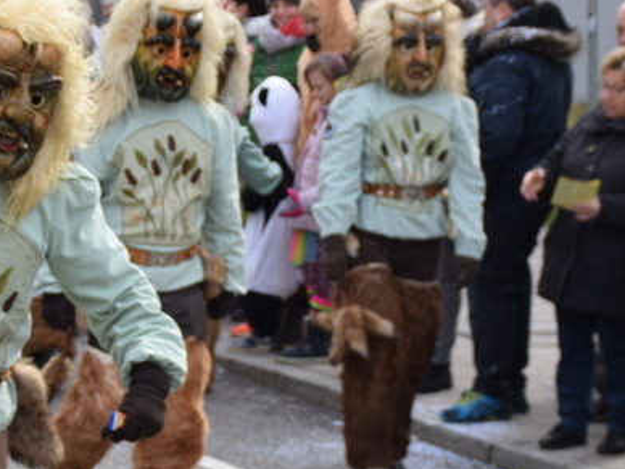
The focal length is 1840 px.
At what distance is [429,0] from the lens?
7.66m

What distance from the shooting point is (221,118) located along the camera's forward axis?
694 cm

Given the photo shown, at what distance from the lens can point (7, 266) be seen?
4.44m

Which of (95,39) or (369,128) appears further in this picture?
(95,39)

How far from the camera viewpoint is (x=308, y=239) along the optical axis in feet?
32.2

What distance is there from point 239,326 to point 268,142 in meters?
1.36

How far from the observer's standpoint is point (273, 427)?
8918 millimetres

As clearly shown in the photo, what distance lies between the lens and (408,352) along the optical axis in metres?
7.72

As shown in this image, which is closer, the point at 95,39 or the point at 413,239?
the point at 413,239

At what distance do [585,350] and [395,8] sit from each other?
6.06 ft

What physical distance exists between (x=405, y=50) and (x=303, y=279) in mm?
2661

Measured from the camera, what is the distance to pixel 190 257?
681cm

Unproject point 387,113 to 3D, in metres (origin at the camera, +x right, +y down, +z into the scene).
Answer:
(0.31, -0.50, 7.65)

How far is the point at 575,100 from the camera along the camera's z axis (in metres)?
17.3

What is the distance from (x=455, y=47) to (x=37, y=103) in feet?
11.6

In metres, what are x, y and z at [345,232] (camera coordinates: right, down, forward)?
(0.13, -0.01, 7.60)

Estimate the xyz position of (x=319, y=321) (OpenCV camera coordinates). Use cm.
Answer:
(4, 47, 998)

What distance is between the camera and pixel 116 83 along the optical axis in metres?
6.72

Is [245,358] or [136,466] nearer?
[136,466]

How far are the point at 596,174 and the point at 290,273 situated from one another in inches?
101

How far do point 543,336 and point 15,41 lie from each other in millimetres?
7437
